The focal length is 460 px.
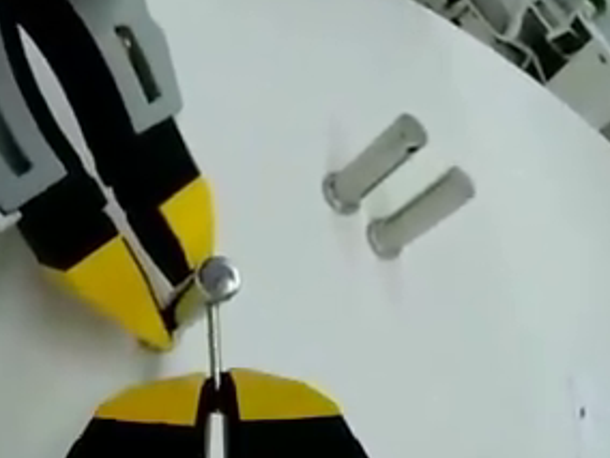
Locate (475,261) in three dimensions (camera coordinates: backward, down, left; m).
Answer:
(-0.308, 0.025, -0.122)

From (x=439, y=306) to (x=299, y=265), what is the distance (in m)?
0.100

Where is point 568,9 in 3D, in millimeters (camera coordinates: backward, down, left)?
(-2820, -1561, -2164)

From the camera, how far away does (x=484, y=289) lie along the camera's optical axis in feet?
0.985

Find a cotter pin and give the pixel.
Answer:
[211, 338]

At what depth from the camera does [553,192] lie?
0.460 meters

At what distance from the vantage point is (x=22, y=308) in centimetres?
14.1

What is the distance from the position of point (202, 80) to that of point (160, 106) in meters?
0.124

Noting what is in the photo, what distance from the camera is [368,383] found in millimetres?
213

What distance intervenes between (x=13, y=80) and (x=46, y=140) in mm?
18

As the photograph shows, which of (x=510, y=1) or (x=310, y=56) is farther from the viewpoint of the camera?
(x=510, y=1)

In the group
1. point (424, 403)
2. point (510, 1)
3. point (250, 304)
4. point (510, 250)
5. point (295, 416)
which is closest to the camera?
point (295, 416)

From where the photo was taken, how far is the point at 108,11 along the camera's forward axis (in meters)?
0.111

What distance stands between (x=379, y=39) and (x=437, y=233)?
7.85 inches

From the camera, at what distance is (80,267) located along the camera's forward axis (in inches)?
4.44

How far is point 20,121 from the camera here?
94 millimetres

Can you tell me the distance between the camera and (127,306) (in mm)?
128

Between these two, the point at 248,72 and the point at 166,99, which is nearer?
the point at 166,99
